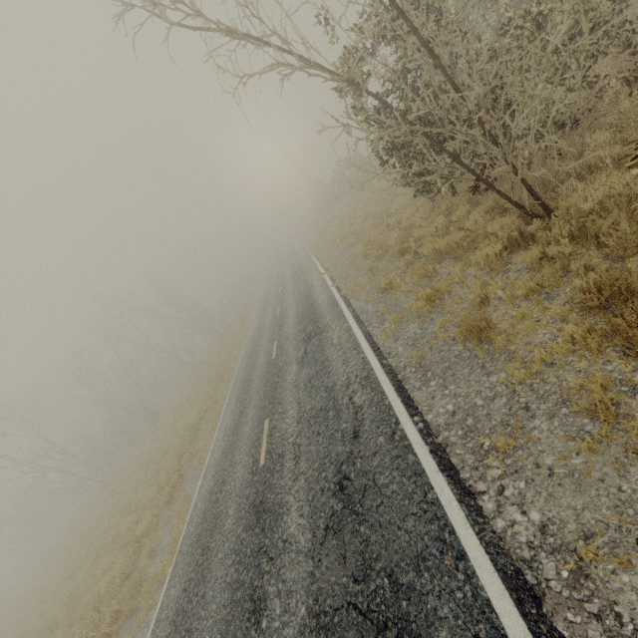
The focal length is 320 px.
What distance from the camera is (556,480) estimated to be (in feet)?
10.3

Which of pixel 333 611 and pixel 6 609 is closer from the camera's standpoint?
pixel 333 611

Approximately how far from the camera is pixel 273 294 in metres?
26.1

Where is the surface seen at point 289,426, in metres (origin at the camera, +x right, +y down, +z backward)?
(-0.72, 2.63, -7.83)

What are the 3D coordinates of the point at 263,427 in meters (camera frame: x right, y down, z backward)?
(-1.57, 3.06, -9.03)

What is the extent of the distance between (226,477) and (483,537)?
734 cm

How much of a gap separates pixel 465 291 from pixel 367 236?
8.44 meters

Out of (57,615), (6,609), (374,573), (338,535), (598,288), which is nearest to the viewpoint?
(374,573)

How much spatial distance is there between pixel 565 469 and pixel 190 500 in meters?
10.9

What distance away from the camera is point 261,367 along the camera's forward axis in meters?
13.6

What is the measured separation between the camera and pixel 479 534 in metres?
3.22

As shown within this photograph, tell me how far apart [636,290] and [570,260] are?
5.66 ft

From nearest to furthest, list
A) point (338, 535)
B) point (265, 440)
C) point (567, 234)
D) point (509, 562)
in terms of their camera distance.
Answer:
point (509, 562) < point (338, 535) < point (567, 234) < point (265, 440)

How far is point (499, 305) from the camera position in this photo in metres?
5.38

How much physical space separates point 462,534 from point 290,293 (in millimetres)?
17675

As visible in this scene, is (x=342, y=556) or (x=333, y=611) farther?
(x=342, y=556)

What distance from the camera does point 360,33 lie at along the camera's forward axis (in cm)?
627

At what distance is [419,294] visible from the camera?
23.2 feet

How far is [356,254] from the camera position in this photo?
14.5 meters

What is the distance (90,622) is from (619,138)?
57.9 feet

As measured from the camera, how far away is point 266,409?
32.1 ft

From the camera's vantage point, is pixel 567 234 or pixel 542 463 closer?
pixel 542 463

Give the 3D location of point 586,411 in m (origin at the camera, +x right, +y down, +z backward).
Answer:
(2.61, 0.90, -3.11)
